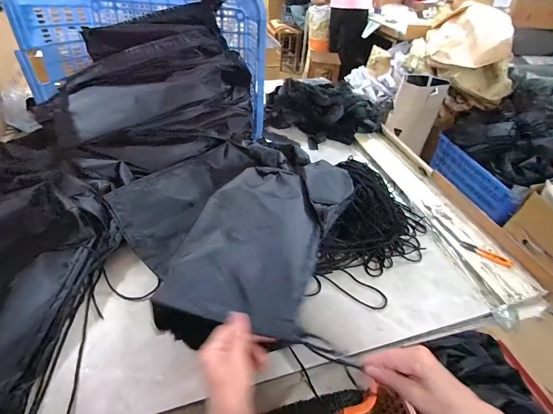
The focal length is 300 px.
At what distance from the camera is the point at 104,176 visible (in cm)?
66.0

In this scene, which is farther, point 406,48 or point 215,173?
point 406,48

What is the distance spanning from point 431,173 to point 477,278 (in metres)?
0.323

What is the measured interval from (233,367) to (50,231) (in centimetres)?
49.3

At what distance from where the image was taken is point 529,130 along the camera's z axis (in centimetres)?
167.1

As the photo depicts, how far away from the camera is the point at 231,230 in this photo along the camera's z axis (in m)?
0.544

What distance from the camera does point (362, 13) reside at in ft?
7.739

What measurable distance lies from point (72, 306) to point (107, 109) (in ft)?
1.543

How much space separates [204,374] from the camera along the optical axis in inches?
13.54

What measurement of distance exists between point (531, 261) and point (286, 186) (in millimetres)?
1417

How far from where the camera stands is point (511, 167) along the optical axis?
1.525 metres

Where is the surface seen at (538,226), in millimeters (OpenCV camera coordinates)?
(1131, 82, 1287)

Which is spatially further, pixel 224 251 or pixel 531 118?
pixel 531 118

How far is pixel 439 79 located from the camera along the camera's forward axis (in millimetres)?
1753

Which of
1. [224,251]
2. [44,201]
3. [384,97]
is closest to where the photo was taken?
[224,251]

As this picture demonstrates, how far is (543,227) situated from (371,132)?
0.935 metres

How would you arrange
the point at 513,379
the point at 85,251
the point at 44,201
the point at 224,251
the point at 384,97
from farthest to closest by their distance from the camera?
the point at 384,97, the point at 513,379, the point at 44,201, the point at 85,251, the point at 224,251

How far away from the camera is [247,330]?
0.375 m

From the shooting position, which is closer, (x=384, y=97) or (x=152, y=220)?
(x=152, y=220)

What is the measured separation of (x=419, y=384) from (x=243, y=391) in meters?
0.194

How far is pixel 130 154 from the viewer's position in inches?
29.81

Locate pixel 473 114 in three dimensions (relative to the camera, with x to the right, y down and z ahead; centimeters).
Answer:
(119.1, -55.9, 179.7)

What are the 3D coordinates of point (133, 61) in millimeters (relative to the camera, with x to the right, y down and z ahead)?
(-352, -359, 736)
